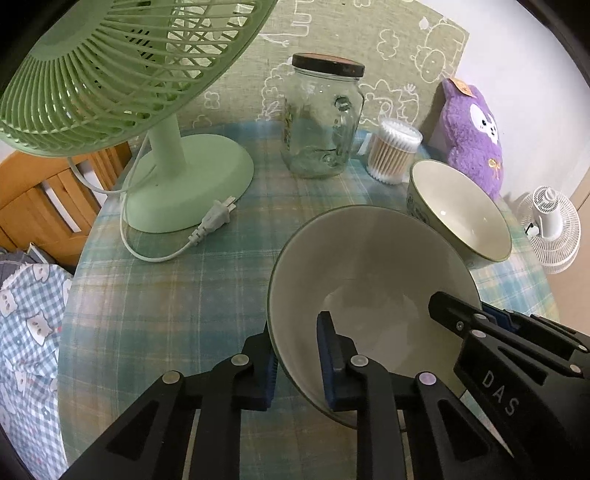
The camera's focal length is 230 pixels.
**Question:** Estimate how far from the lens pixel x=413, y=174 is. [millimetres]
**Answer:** 170 millimetres.

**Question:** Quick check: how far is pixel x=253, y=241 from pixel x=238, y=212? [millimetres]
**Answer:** 39 millimetres.

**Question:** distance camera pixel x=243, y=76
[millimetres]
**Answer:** 235 millimetres.

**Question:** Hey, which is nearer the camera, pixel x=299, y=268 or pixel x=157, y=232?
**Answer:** Pixel x=299, y=268.

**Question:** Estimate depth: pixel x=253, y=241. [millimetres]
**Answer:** 196 millimetres.

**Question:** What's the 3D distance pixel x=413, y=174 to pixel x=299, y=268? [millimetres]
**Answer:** 136 millimetres.

